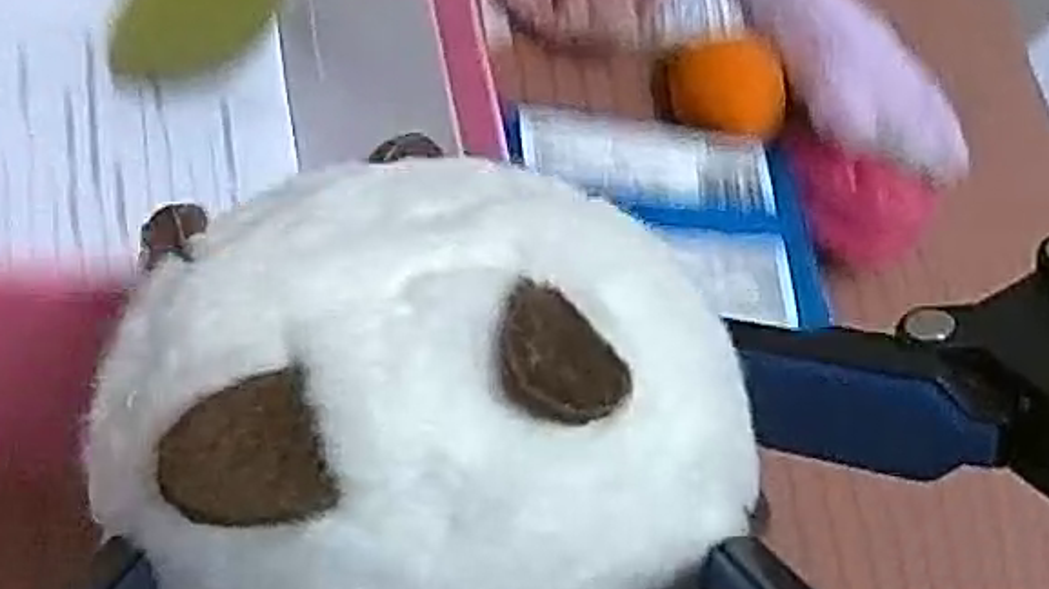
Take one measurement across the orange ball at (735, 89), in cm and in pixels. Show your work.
Physical size: about 4.6 cm
Opposite edges: (655, 89), (788, 89)
Apparent size = 788 - 655 = 133 px
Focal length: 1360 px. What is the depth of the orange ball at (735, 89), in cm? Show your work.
Distance = focal length * physical size / apparent size = 1360 * 4.6 / 133 = 47.0 cm
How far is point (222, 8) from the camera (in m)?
0.37
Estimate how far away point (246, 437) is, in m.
0.15
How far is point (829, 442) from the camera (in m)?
0.19
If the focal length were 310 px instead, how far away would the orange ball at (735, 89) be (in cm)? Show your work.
Distance = focal length * physical size / apparent size = 310 * 4.6 / 133 = 10.7 cm
